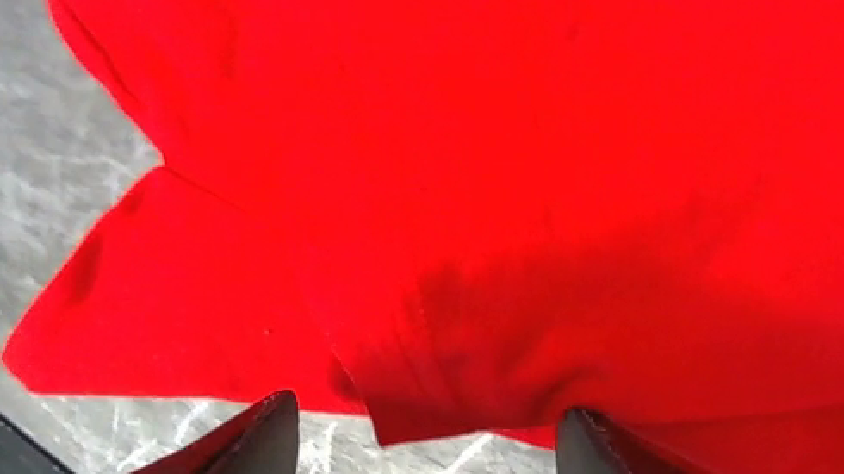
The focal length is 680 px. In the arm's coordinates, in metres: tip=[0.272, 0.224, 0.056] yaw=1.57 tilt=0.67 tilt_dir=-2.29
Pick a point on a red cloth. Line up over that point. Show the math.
Red cloth: at (505, 169)
Going straight down, the gripper lands at: (452, 382)
Gap right in the image ≈ 0.008 m
Gap up in the image ≈ 0.049 m
Image right, in the arm's axes = (cos(yaw), sin(yaw)) = (cos(1.57), sin(1.57)) = (0.001, 1.000)
Image up, in the arm's axes = (-sin(yaw), cos(yaw)) = (-1.000, 0.001)
Move = gap right * image right + gap up * image up = 0.008 * (0.001, 1.000) + 0.049 * (-1.000, 0.001) = (-0.049, 0.008) m
New position = tip + move = (0.272, 0.224) + (-0.049, 0.008) = (0.223, 0.232) m
Length of the move = sqrt((-0.049)^2 + 0.008^2) = 0.050 m
Already lined up (within 0.02 m)? 0.050 >= 0.02, so no
